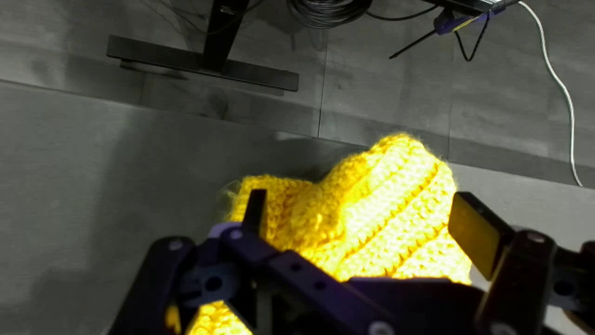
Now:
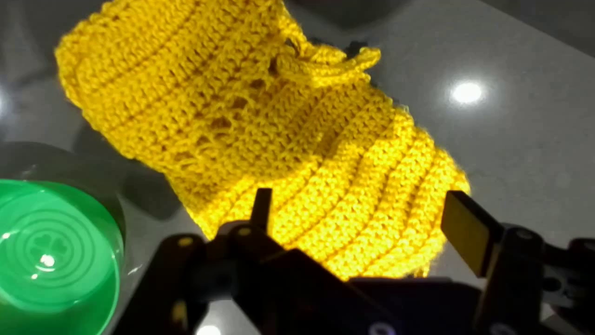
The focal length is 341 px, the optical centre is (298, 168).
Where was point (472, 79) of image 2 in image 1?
hidden
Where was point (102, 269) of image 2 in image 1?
out of view
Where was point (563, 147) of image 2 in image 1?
hidden
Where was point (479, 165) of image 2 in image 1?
hidden
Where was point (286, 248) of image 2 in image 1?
on the gripper
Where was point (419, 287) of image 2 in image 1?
on the gripper
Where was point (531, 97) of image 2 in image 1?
hidden
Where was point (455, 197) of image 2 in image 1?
on the gripper
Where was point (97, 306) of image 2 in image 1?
out of view
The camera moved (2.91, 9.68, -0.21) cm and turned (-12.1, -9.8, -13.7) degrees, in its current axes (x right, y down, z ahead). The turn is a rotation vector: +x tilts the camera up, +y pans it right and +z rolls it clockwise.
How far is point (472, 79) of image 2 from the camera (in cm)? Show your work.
Match in image 1: hidden, so can't triangulate
Depth by eye: about 26.7 cm
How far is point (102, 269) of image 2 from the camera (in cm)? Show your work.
Match in image 1: out of view, so can't triangulate
Depth by eye: about 24.2 cm
